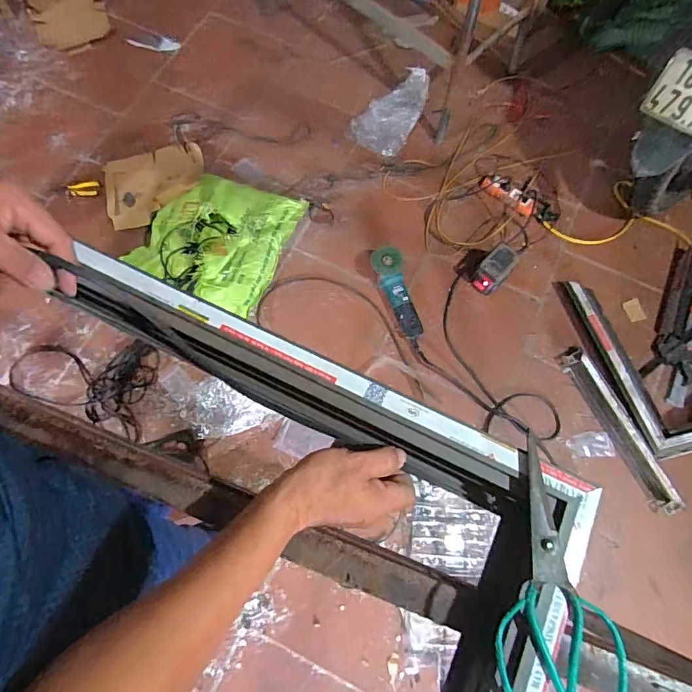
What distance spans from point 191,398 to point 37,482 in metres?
0.893

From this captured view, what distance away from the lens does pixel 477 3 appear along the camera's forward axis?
125.1cm

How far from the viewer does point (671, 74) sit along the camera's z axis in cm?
110.1

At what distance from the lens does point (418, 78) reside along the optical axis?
165.7 centimetres

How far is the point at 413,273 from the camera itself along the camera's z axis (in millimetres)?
1438

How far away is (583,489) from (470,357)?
101.7 centimetres

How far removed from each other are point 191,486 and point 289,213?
117.2 cm

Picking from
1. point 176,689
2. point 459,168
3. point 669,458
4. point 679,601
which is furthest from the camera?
point 459,168

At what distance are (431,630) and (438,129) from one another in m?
1.572

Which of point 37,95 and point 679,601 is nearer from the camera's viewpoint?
point 679,601

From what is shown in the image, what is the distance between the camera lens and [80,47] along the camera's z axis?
165.7 centimetres

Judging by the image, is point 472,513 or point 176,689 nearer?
point 176,689

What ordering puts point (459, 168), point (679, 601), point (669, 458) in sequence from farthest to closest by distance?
point (459, 168) > point (669, 458) > point (679, 601)

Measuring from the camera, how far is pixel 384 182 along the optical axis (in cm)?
152.4

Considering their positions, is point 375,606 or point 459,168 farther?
point 459,168

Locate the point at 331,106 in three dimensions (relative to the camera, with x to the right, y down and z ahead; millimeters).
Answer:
(-52, -885, 1648)

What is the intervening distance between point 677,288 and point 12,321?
2.055 meters

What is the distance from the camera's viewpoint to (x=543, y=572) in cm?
35.9

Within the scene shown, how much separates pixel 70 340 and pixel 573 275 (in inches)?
62.34

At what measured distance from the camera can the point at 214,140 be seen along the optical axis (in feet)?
5.134

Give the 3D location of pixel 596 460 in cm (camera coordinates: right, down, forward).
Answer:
(70.8, 32.2, 125.9)

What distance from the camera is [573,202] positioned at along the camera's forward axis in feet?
5.059

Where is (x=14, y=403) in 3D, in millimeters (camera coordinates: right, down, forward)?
(-334, 58, 448)
